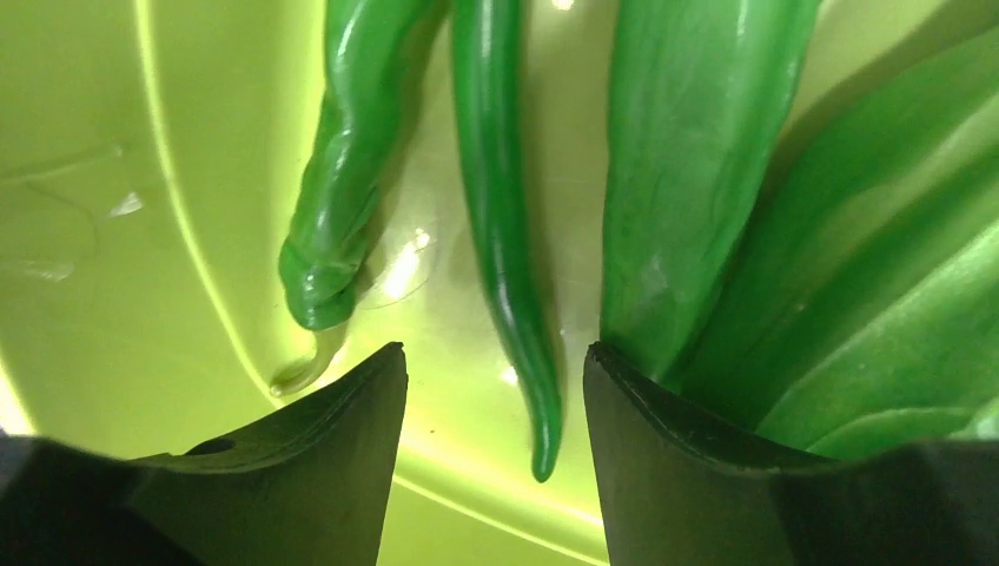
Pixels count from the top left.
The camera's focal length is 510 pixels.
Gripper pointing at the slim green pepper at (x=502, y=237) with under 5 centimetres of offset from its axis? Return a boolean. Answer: true
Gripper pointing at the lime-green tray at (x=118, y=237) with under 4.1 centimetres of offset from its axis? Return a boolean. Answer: false
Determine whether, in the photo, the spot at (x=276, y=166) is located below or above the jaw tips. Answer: above
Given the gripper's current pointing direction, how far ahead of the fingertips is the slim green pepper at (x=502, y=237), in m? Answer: 0.012 metres
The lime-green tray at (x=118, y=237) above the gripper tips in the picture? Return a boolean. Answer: true
